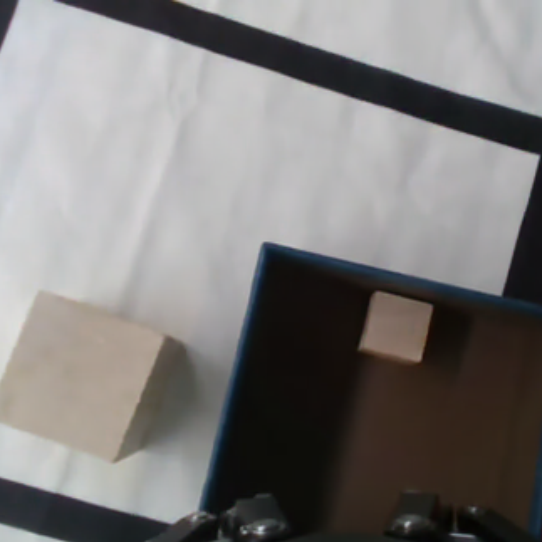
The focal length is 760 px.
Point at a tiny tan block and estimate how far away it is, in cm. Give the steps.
Pixel: (398, 317)
Opposite edges: (367, 320), (427, 335)
Size in the image = sqrt((427 - 367)^2 + (335 - 320)^2) = 62 px
Real size ≈ 3.1 cm
Distance = focal length * real size / size in the image = 760 * 3.1 / 62 = 38.0 cm
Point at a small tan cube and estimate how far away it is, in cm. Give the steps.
Pixel: (81, 391)
Opposite edges: (60, 441), (110, 315)
Size in the image = sqrt((110 - 60)^2 + (441 - 315)^2) = 136 px
Real size ≈ 5.8 cm
Distance = focal length * real size / size in the image = 760 * 5.8 / 136 = 32.4 cm
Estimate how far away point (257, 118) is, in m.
0.410
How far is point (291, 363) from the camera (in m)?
0.391
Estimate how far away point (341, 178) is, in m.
0.410
